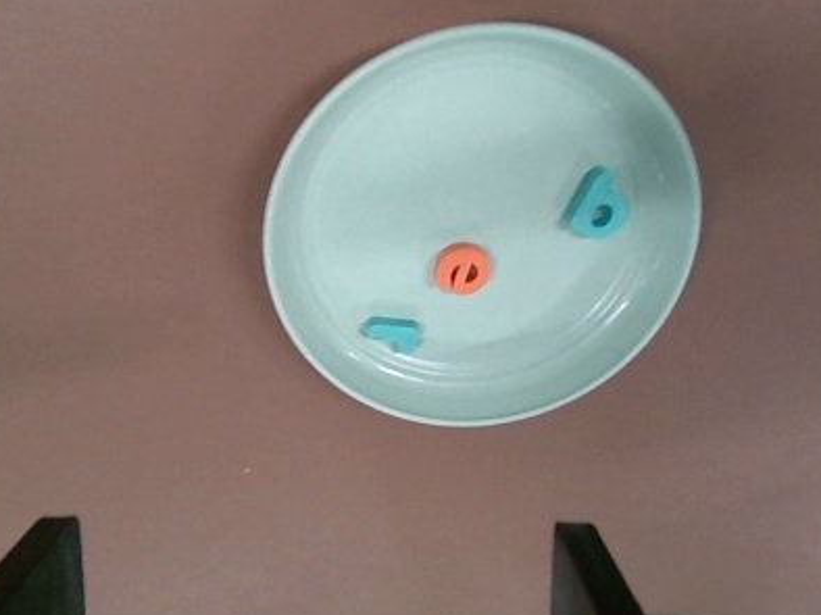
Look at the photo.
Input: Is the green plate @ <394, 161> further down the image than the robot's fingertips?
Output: No
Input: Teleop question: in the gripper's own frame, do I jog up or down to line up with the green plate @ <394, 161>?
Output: Up
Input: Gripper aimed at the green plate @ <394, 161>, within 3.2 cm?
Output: No
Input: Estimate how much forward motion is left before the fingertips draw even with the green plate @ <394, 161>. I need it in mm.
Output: 212 mm
